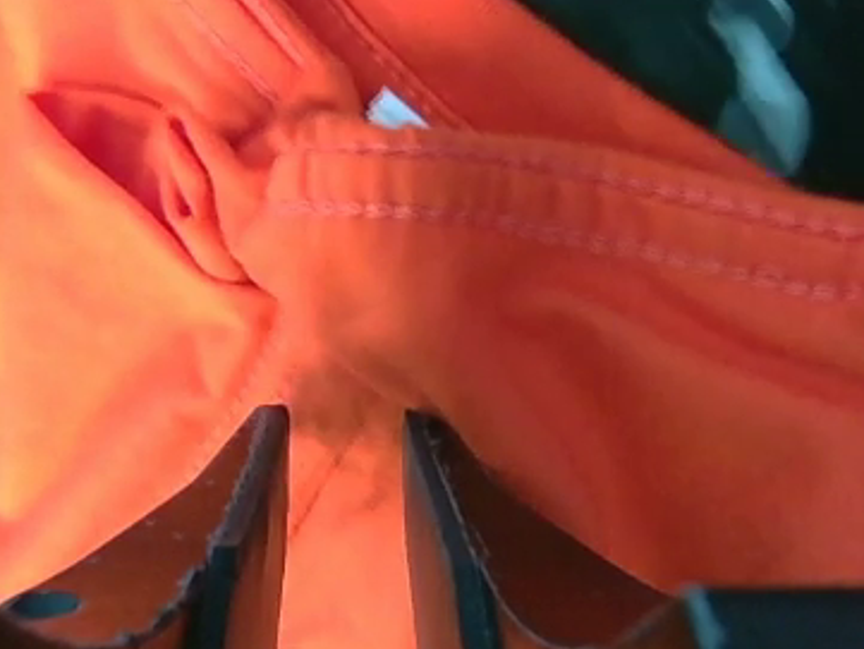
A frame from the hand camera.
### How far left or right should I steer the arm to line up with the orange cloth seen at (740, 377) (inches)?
It's 1.9 inches to the right.

